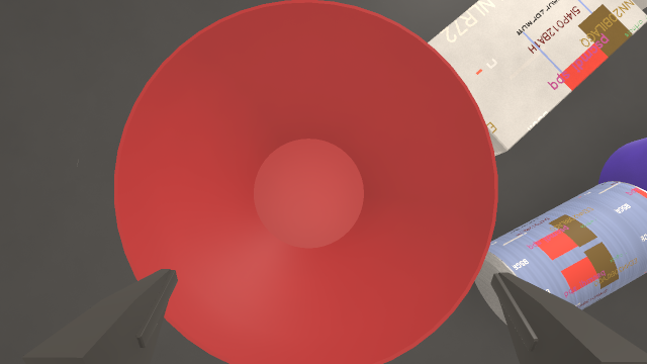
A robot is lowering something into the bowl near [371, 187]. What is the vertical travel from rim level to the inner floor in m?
0.084
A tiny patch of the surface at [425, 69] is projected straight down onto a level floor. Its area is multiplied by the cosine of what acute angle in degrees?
62
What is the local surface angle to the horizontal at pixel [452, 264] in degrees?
58
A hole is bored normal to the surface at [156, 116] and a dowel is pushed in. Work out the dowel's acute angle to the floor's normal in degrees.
60
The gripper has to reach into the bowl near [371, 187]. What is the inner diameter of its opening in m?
0.214
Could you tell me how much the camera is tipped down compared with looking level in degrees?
81
